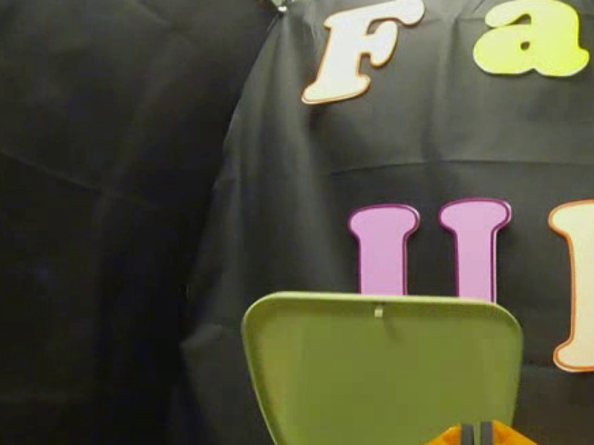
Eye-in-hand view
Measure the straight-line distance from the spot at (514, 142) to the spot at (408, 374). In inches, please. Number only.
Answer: 21.3
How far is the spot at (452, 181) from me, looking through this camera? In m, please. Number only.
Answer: 0.686
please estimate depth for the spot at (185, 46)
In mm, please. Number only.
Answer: 833
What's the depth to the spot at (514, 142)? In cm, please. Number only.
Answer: 64.5
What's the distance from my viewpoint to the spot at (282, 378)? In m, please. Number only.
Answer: 0.314
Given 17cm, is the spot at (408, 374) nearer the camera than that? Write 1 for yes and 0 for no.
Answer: 0
